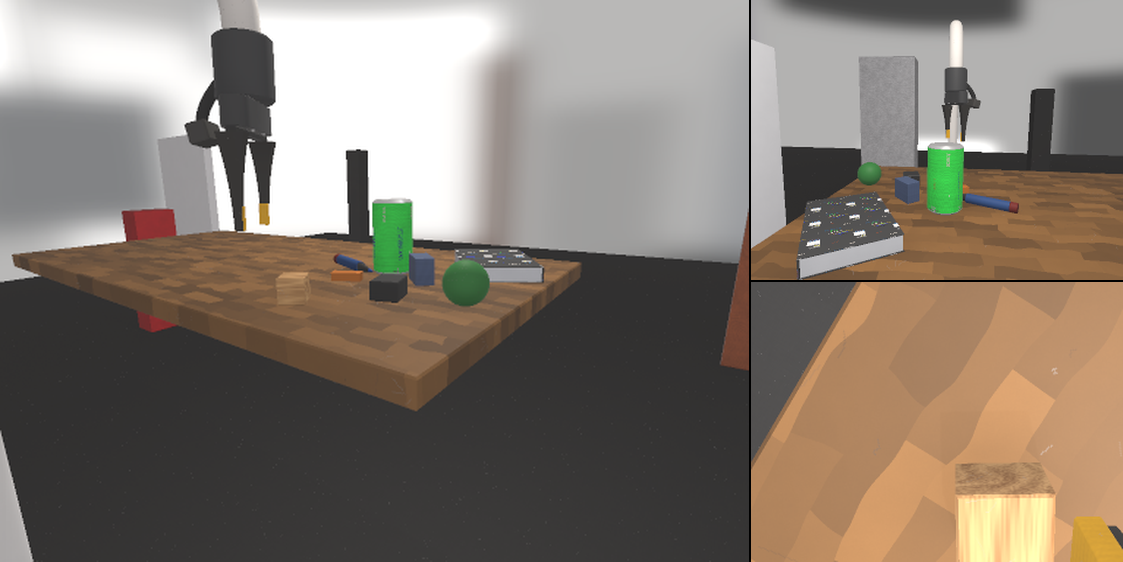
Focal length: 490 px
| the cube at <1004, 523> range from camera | 17 cm |
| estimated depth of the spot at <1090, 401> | 20 cm |
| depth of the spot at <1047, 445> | 20 cm |
